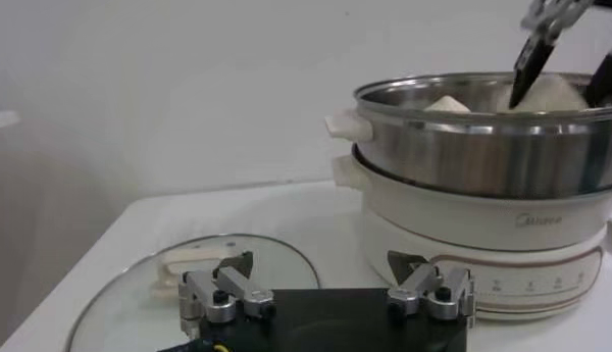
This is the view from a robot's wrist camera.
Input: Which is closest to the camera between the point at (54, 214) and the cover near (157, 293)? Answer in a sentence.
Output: When the point at (54, 214) and the cover near (157, 293) are compared by distance to the camera, the closer is the cover near (157, 293).
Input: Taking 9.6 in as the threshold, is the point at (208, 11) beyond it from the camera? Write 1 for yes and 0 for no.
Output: 1
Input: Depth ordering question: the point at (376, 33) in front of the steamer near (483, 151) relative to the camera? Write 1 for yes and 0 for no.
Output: 0
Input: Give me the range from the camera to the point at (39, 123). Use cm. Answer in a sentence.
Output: The depth of the point at (39, 123) is 63.8 cm.
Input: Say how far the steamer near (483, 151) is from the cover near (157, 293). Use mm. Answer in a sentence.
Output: The steamer near (483, 151) and the cover near (157, 293) are 372 mm apart.
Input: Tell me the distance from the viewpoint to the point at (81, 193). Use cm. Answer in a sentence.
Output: From the viewpoint of this photo, the point at (81, 193) is 69.4 cm away.
